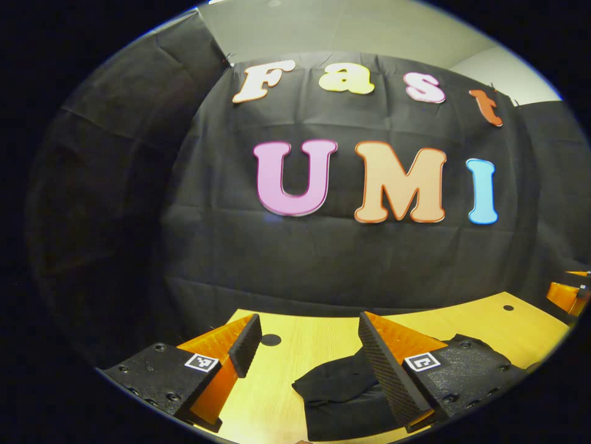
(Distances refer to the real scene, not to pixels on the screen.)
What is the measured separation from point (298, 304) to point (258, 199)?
435 millimetres

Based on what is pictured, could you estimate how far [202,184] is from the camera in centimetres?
69.7

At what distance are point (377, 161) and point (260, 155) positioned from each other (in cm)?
39.8

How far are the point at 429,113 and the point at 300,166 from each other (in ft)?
1.822

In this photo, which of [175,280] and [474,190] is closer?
[474,190]

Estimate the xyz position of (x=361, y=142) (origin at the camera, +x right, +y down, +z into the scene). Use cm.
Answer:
(21.1, -29.8, 56.1)

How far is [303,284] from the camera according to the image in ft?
2.048

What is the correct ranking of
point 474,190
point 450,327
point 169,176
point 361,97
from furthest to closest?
point 169,176 > point 361,97 > point 474,190 > point 450,327

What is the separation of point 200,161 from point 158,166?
0.188m

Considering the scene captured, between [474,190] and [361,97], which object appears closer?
[474,190]

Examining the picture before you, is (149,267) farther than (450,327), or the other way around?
(149,267)

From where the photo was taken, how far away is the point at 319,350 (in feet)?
1.131

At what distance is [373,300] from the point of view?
57.6 centimetres

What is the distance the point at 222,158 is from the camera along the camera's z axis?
0.691 m

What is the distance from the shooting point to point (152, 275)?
24.09 inches

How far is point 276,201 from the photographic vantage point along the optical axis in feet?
2.089

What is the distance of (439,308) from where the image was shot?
0.516 m

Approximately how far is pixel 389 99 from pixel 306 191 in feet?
1.727

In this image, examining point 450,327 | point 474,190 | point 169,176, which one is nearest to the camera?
point 450,327

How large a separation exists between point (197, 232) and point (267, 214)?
29.9 cm

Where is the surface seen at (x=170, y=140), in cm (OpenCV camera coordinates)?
(-50.4, -36.1, 59.1)

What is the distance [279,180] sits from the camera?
635 mm

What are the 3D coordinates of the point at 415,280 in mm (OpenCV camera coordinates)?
(403, 225, 540)
